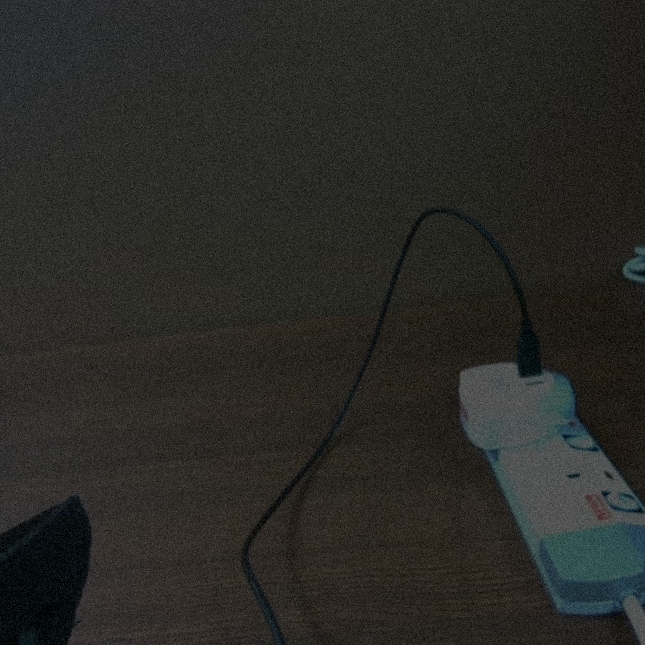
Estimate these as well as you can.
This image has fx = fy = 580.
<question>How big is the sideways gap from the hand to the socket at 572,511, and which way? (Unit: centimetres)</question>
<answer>10.6 right</answer>
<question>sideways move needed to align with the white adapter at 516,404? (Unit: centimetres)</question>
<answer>8.8 right</answer>
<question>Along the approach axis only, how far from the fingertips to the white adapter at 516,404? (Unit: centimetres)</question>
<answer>22.7</answer>
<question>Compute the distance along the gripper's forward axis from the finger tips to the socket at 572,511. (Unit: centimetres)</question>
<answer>16.4</answer>
